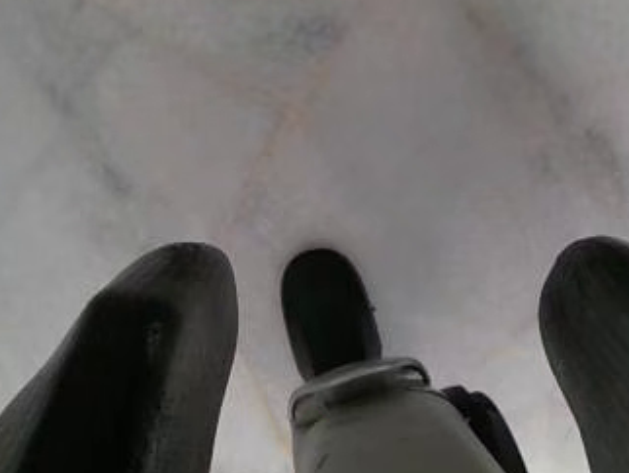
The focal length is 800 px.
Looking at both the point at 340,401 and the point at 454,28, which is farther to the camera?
the point at 454,28

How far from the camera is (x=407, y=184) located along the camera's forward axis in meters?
0.681

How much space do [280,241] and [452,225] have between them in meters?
0.149

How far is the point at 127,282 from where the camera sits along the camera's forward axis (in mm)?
85

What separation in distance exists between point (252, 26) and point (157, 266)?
624 mm

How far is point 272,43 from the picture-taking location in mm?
683

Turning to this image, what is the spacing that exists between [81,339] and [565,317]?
0.192 feet

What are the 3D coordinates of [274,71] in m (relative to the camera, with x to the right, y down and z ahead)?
(-0.035, -0.144, 0.683)

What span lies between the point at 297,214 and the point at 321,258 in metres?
0.044

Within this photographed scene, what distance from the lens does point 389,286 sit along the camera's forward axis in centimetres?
68.2

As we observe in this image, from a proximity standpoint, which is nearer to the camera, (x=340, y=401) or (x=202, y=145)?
(x=340, y=401)

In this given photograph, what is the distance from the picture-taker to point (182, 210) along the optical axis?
686 millimetres

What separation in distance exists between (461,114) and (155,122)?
0.874 feet

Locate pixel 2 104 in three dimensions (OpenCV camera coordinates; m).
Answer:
(-0.273, -0.116, 0.691)

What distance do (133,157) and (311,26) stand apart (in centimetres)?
19.2

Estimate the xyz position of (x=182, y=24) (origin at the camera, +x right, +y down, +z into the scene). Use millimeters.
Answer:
(-115, -186, 686)

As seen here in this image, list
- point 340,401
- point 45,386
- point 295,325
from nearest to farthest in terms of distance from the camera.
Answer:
1. point 45,386
2. point 340,401
3. point 295,325

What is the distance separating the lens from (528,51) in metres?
0.678

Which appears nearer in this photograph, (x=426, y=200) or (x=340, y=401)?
(x=340, y=401)

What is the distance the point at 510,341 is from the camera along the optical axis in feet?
2.229

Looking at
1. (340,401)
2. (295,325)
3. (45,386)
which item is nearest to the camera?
(45,386)

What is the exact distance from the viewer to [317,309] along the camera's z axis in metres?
0.649

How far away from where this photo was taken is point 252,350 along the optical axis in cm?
68.4
